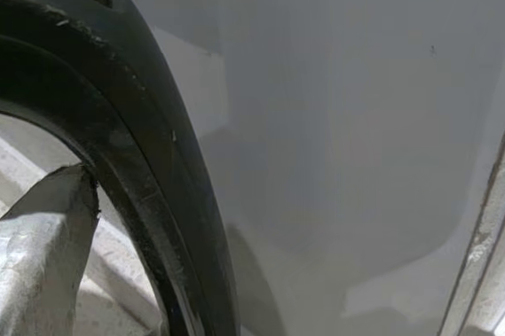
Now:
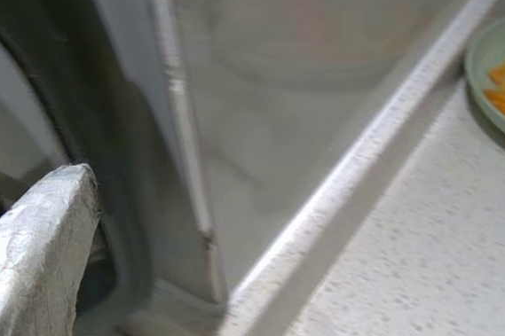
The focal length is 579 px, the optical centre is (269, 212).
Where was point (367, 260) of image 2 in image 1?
out of view
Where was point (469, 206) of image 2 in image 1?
out of view
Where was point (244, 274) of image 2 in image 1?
out of view
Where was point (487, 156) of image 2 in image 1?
out of view
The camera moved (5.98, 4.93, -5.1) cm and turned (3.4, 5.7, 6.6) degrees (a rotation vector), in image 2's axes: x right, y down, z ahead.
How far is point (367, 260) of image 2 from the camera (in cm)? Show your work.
Same point in image 1: out of view, so can't triangulate
Estimated depth ≈ 32.2 cm
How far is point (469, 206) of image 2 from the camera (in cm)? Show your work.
Same point in image 1: out of view, so can't triangulate
Estimated depth ≈ 34.9 cm
